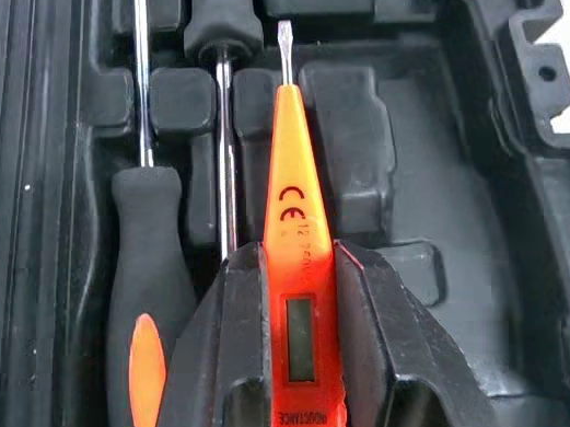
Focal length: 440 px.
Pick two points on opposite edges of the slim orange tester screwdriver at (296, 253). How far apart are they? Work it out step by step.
True span ~ 1.5 cm
Opposite edges: (265, 254), (333, 252)
Apparent span = sqrt((333 - 265)**2 + (254 - 252)**2) = 68 px
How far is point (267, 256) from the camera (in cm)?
9.5
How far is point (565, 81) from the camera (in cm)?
11.6
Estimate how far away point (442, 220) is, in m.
0.13
